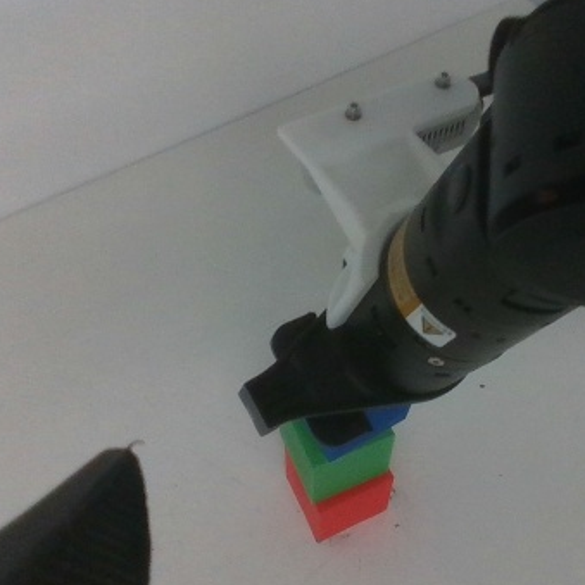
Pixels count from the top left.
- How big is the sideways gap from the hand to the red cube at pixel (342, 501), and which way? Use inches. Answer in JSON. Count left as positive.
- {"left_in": 0.5}
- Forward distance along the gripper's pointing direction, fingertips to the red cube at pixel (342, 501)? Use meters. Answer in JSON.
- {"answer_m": 0.277}
